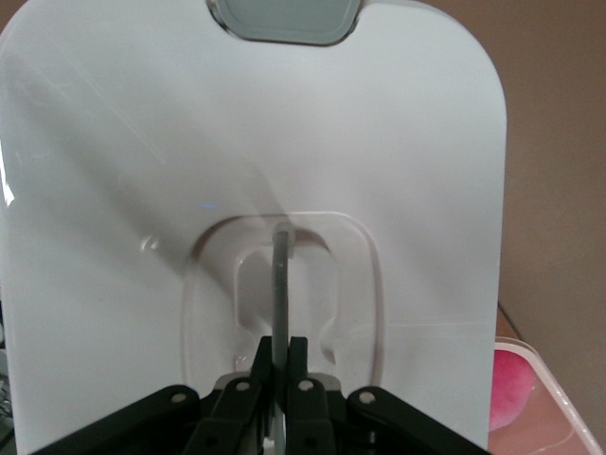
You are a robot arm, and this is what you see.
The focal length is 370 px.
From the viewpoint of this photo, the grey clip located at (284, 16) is 0.155m away.
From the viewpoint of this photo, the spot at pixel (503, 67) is 0.397m away.
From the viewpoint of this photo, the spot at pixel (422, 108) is 0.174m away.
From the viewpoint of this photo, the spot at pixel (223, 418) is 0.095m away.
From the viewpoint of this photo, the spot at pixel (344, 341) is 0.185m away.
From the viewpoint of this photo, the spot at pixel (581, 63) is 0.387m away.
